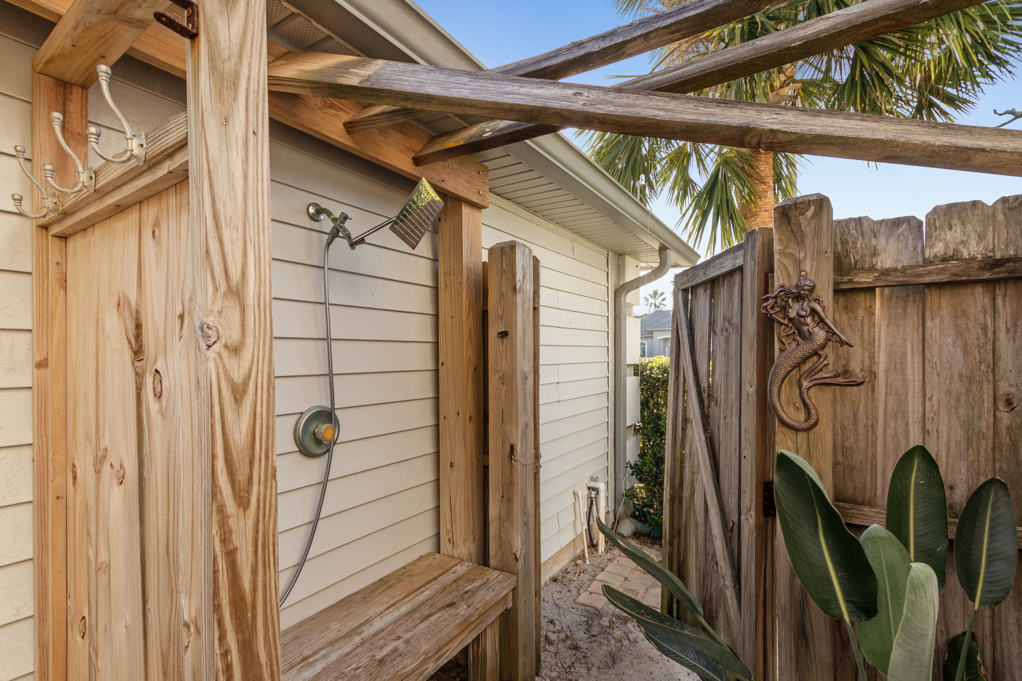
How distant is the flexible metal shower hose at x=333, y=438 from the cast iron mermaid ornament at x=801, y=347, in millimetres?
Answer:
Roughly 1389 millimetres in a straight line.
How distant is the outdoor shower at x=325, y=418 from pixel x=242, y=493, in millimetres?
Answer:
Roughly 876 millimetres in a straight line.
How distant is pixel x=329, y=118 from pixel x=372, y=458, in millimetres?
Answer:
Roughly 1123 millimetres in a straight line.
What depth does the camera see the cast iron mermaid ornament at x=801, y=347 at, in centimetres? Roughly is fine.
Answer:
It's 146 centimetres away.
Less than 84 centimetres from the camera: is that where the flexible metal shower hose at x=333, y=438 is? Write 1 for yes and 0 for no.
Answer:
0
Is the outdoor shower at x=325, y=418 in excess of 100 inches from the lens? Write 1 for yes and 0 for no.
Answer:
0
